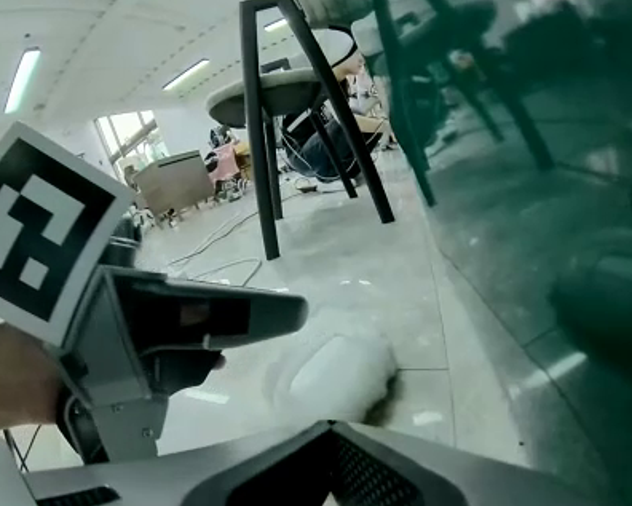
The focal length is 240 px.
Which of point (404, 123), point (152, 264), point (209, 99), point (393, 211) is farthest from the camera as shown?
point (152, 264)

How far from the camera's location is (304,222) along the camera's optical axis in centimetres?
89.1

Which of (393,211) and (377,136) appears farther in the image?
(377,136)

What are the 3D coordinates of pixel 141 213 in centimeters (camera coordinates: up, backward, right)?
(87.1, -409.7, -325.2)

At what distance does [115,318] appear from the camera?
75 millimetres

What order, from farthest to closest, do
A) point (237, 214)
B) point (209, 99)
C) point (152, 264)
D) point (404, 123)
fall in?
point (237, 214) > point (152, 264) > point (209, 99) > point (404, 123)

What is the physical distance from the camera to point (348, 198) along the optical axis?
3.492ft

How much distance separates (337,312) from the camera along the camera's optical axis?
0.360 m

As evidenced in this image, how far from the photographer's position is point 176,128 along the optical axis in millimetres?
5209

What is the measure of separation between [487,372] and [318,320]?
0.785 ft

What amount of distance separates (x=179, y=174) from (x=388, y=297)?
9.939 feet

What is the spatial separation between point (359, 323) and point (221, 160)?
158.44 inches

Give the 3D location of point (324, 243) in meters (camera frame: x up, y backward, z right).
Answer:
(0.026, -0.642, 0.023)

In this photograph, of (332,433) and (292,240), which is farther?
(292,240)

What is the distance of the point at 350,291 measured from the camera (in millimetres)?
405

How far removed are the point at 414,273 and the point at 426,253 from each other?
81mm

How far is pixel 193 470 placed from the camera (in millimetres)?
50

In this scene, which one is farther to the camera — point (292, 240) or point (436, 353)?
point (292, 240)

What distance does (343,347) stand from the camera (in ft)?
0.668

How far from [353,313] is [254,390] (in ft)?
0.582

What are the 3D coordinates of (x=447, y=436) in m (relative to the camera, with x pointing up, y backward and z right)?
(-0.153, -0.151, 0.114)

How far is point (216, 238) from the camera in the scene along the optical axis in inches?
44.00

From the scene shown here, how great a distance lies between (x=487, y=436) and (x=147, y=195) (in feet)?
10.944
